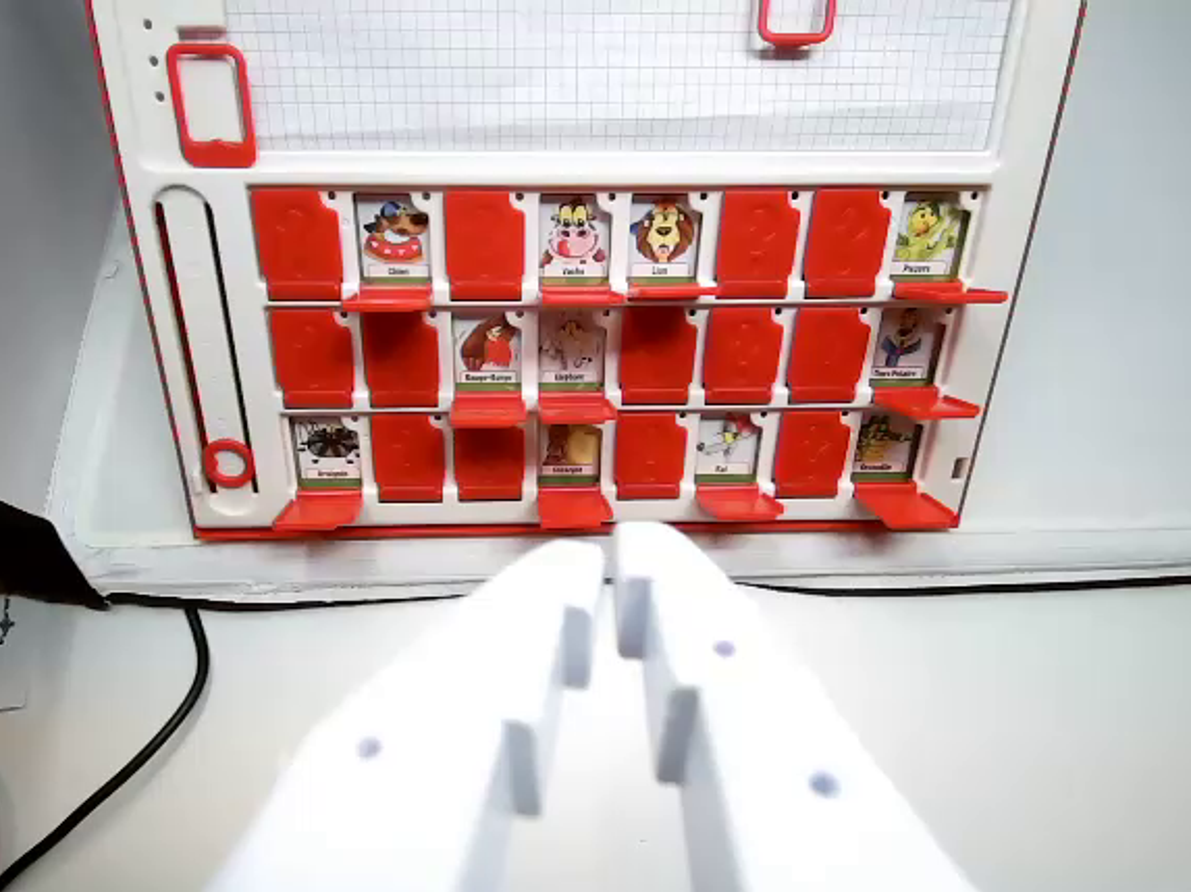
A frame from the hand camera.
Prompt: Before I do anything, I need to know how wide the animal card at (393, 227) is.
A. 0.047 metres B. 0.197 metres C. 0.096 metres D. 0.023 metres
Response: D. 0.023 metres

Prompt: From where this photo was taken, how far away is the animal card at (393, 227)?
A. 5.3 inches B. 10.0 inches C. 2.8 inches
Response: B. 10.0 inches

